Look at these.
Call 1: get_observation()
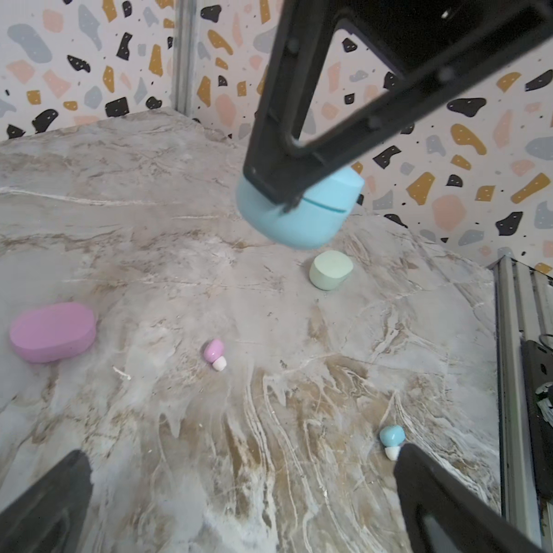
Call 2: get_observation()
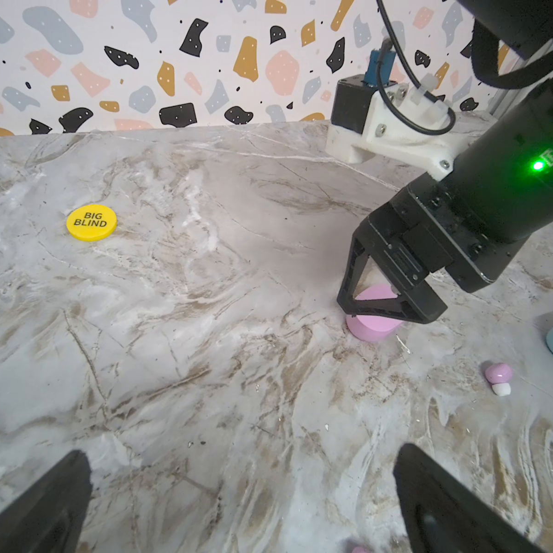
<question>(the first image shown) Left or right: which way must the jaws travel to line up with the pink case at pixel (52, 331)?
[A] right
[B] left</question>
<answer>[B] left</answer>
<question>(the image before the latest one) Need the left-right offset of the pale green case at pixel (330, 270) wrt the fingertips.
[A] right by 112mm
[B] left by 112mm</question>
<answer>[A] right by 112mm</answer>
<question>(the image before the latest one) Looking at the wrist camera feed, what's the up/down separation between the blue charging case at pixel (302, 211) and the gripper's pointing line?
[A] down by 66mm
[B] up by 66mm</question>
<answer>[B] up by 66mm</answer>
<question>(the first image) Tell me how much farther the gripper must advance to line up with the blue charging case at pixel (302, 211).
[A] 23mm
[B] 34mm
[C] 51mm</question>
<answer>[B] 34mm</answer>
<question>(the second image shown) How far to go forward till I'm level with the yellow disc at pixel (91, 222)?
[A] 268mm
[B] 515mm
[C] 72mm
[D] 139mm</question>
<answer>[A] 268mm</answer>
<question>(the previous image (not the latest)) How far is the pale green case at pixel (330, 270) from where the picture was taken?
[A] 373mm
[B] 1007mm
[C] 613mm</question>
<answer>[A] 373mm</answer>
